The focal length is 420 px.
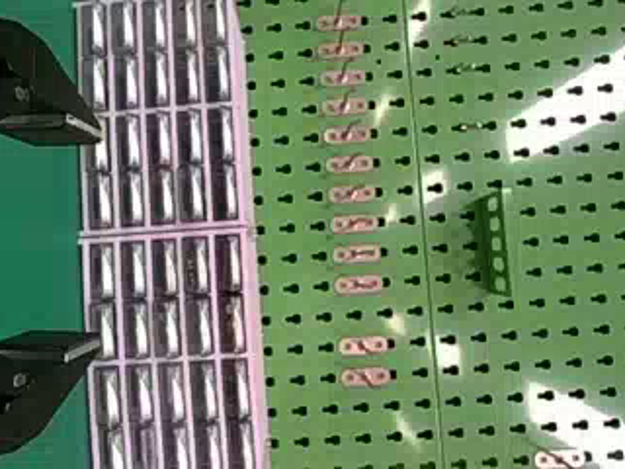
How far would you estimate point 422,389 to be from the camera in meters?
0.691

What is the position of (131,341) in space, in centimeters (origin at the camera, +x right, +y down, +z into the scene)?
(-23.4, 13.8, 52.8)

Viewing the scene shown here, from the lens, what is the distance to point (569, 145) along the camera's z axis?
2.391ft

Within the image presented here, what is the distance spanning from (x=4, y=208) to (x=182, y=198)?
0.663 feet

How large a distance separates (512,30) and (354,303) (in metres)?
0.536

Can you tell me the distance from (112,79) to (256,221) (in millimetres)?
299

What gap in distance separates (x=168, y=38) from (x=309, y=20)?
276 mm

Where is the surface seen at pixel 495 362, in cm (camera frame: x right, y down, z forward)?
(29.3, 20.7, 69.9)

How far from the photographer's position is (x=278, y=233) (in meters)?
0.701

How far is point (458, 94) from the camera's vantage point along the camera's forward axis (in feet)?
2.391

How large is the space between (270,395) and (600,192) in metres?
0.636

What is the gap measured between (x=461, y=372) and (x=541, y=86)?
1.619 ft

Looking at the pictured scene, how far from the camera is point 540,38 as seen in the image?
0.750m

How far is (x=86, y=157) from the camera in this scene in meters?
0.542

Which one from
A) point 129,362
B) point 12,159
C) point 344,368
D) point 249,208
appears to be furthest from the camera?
point 344,368

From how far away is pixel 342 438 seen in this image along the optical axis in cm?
68.0

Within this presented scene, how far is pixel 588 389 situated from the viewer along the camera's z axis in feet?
2.300

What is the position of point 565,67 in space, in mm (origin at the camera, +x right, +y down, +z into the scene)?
(423, -281, 738)

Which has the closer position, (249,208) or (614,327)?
(249,208)

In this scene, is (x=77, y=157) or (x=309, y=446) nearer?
(x=77, y=157)

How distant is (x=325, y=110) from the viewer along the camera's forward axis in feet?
2.355

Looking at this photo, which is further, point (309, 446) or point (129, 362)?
point (309, 446)

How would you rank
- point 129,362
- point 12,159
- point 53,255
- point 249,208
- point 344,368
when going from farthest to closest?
point 344,368 > point 249,208 > point 129,362 > point 53,255 > point 12,159
